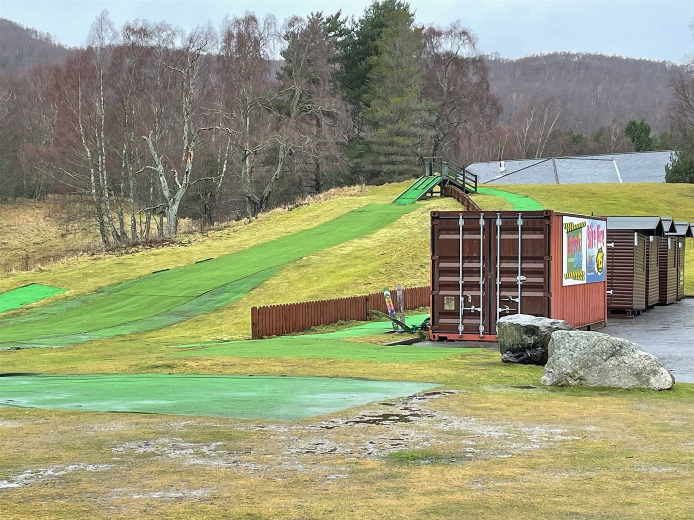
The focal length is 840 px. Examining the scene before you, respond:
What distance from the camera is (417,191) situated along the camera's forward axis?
169 ft

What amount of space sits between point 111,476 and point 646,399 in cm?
769

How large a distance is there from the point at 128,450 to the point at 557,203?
47507 millimetres

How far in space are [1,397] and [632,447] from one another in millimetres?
8276

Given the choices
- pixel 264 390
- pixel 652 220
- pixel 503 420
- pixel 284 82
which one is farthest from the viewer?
pixel 284 82

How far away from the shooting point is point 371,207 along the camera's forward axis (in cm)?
5016

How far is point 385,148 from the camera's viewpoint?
67.1 meters

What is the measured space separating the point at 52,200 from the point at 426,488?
75.3 metres

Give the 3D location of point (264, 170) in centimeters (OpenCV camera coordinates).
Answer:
(-635, -695, 6481)

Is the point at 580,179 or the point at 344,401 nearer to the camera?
the point at 344,401

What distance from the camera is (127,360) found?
17.0 metres

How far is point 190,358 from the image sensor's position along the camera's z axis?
16.5 meters

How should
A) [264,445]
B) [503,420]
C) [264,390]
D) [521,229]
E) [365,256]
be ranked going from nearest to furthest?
[264,445]
[503,420]
[264,390]
[521,229]
[365,256]

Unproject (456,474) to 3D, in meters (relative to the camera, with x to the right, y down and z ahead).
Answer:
(0.93, 1.84, 7.17)

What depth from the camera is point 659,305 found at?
3331 centimetres

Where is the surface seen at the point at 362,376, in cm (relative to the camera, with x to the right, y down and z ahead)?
(26, 192, 1379)

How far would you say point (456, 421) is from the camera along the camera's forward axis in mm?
9781

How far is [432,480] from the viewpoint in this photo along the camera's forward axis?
696 centimetres

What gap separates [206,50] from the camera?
52.2 m

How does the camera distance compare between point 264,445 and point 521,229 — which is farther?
point 521,229

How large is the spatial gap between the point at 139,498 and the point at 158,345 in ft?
51.3

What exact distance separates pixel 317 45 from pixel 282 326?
150 feet

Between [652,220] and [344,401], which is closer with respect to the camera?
[344,401]
